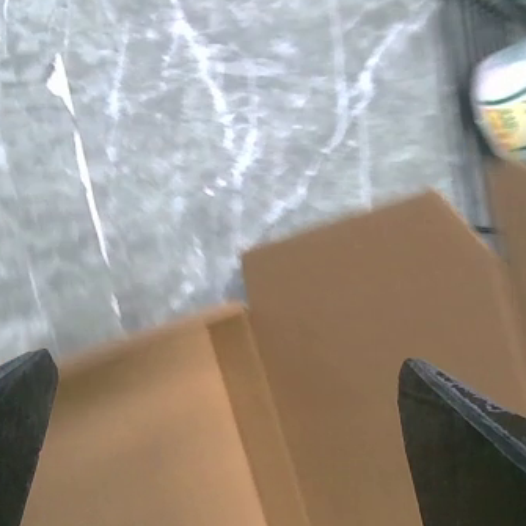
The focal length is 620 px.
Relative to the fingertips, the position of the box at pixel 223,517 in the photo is lower.
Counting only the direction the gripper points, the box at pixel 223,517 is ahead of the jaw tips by 1.1 inches.
